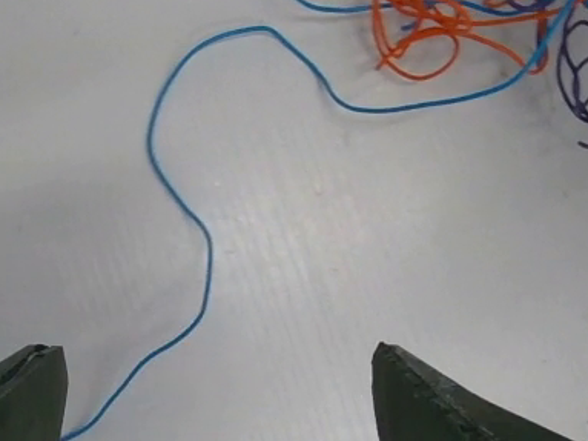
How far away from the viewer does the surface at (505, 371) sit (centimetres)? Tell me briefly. It's about 30.2cm away.
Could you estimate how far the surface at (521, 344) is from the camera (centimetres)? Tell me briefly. That's 30.4cm.
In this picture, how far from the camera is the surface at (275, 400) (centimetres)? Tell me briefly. Maybe 27.8cm.
